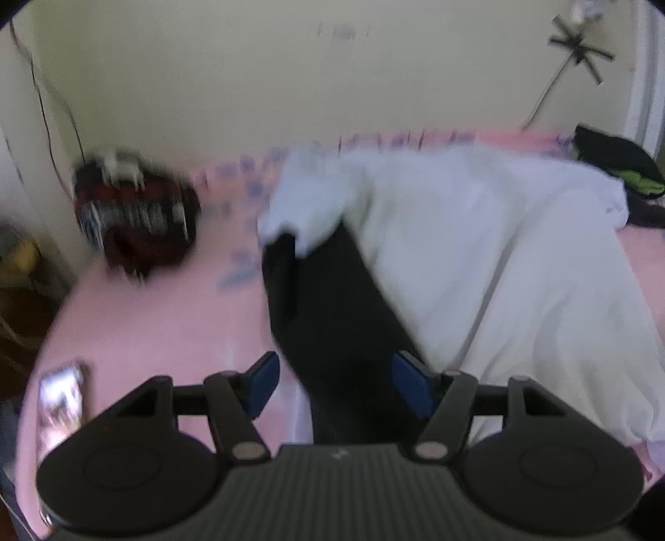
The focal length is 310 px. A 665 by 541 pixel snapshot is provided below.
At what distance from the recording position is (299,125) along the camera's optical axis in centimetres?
45.1

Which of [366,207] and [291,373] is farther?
[366,207]

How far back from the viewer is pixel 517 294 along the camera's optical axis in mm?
250

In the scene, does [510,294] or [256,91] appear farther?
[256,91]

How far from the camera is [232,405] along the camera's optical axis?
0.077 meters

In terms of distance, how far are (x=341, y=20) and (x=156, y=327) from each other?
0.469 metres

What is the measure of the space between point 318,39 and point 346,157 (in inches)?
8.01

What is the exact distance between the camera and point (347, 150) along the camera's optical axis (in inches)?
19.23

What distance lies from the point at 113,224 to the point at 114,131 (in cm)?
26.6

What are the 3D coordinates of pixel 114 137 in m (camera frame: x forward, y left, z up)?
(0.400, 0.400, 0.262)

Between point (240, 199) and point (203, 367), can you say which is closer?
point (203, 367)

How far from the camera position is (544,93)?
15.96 inches

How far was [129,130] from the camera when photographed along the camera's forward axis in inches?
15.67

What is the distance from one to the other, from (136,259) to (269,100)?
0.304 m

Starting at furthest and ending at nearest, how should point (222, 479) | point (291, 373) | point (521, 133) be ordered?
1. point (521, 133)
2. point (291, 373)
3. point (222, 479)

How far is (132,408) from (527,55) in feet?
2.137

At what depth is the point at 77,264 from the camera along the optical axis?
451 mm

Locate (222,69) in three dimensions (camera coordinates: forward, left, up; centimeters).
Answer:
(36.3, 17.6, 32.5)

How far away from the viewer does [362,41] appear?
1.175 feet

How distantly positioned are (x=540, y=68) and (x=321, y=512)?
2.144 ft

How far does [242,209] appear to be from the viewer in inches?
15.93

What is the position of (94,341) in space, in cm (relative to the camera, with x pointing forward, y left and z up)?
(26.8, 27.7, -6.4)

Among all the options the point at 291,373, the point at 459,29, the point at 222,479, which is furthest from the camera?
the point at 459,29
